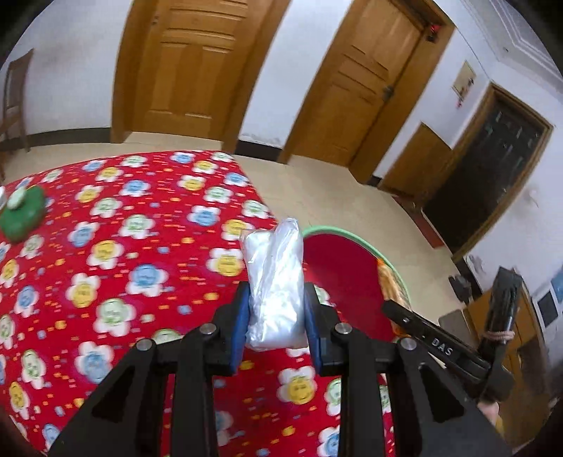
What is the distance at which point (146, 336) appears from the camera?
14.3cm

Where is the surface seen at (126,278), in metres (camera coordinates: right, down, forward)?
(-0.148, 0.045, 0.169)

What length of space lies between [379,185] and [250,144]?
142.4cm

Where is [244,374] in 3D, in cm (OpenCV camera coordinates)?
(-2.9, 12.0, 15.3)

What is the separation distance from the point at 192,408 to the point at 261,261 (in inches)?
3.21

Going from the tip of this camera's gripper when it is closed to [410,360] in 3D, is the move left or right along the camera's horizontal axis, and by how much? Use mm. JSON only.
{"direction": "right", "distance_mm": 46}

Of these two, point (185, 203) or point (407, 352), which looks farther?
point (185, 203)

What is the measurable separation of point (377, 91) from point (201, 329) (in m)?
2.184

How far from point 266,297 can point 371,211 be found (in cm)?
179.6

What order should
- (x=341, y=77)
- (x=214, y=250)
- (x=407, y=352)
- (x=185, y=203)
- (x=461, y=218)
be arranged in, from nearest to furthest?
(x=407, y=352)
(x=214, y=250)
(x=185, y=203)
(x=341, y=77)
(x=461, y=218)

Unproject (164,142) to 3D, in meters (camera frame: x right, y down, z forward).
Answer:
(-0.849, -0.671, 1.349)

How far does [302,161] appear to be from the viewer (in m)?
1.862

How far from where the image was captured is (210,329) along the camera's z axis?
0.075 metres

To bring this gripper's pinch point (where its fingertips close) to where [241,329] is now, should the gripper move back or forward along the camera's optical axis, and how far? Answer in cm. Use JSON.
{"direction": "back", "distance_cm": 4.6}

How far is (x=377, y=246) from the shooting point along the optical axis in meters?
1.386

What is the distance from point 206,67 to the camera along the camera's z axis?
112.9cm

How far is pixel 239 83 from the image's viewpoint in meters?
1.228

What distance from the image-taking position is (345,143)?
76.18 inches

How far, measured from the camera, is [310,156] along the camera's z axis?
6.461ft

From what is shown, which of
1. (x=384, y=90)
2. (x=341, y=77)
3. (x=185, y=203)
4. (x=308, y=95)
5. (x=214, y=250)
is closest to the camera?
(x=214, y=250)

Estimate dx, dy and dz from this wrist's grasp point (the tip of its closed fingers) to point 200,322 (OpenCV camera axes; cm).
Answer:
(-7.0, 4.5, 4.1)

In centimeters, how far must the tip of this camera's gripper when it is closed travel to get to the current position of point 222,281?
9.7

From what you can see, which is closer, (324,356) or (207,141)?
(324,356)

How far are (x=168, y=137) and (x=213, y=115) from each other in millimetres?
388

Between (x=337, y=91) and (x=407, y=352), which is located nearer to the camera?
(x=407, y=352)

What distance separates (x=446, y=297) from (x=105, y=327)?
194.5 cm

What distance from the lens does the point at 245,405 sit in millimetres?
133
